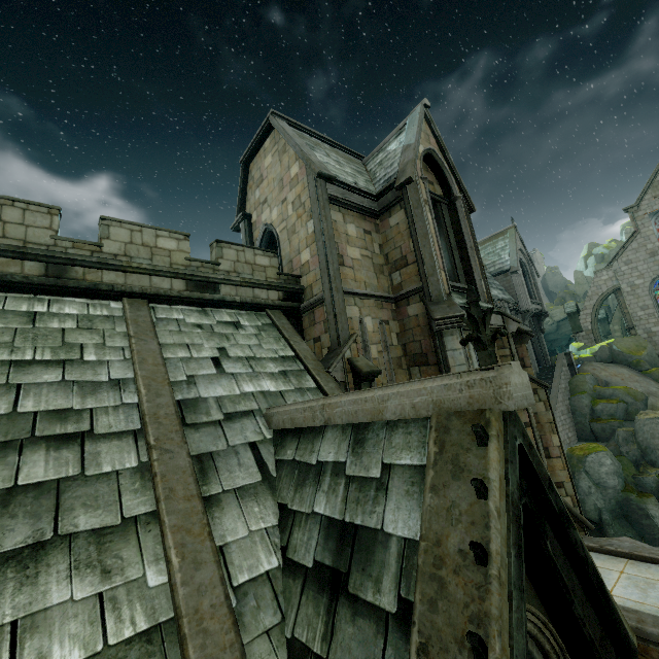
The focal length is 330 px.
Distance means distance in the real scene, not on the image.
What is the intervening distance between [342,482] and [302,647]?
180 centimetres

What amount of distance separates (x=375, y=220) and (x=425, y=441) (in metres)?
10.8

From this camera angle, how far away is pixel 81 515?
169 inches

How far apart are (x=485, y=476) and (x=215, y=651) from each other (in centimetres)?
348

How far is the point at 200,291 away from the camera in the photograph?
31.9ft

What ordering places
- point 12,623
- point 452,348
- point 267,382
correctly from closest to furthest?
point 12,623 → point 267,382 → point 452,348

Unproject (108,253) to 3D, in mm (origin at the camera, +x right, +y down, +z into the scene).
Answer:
(-5703, -1954, 8508)

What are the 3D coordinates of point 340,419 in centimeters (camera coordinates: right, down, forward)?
(17, 138, 505)

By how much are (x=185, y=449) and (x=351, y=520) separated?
3.07 metres

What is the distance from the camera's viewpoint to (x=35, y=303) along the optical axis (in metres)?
7.30

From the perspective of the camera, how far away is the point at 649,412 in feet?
67.8

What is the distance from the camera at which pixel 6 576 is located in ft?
11.7

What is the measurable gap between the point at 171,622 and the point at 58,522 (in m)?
1.88

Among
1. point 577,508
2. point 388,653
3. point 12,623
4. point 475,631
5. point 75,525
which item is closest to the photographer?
point 475,631

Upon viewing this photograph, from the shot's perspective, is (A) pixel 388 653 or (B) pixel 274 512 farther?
(B) pixel 274 512

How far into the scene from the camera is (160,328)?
8.21 metres

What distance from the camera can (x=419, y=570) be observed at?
304 cm

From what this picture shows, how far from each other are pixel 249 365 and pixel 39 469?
4407mm

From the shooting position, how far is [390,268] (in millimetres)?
12523

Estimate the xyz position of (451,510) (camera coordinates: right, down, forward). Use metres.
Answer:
(1.14, 1.69, 3.09)

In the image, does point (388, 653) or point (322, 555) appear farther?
point (322, 555)

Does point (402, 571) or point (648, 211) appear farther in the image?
point (648, 211)

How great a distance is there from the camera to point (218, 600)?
13.0 feet
